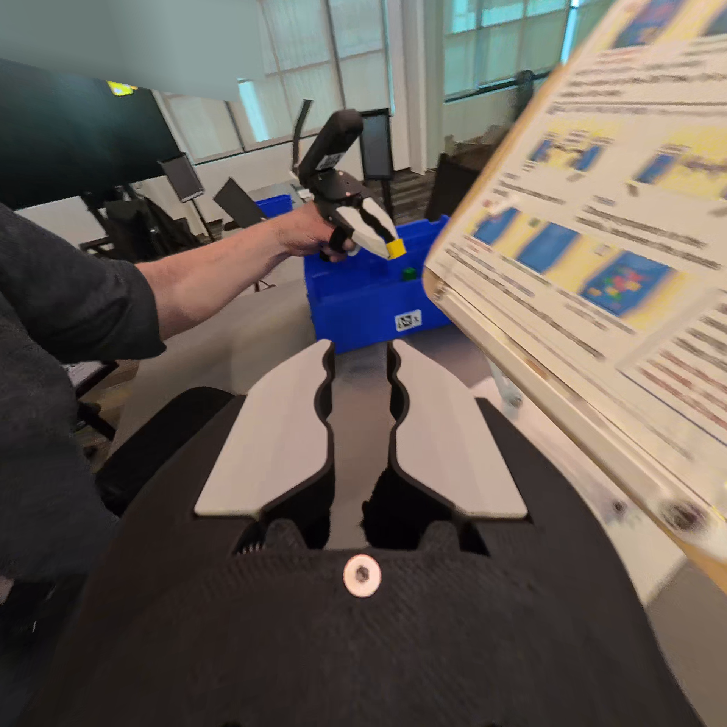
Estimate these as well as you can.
### I want to know how far point [54, 257] is from the camera.
Roughly 333 mm.

### How far apart are point [515, 164] and point [54, 257] in real space, point to point?
Roughly 472 mm.

### Point [394, 164] farther than point [560, 461] by?
Roughly 4576 mm.

### Tell me if point [365, 89] is farther away than point [281, 33]. (Y/N)
Y.

### Along the viewing direction, how far away is point [515, 164]?
Roughly 253 mm.

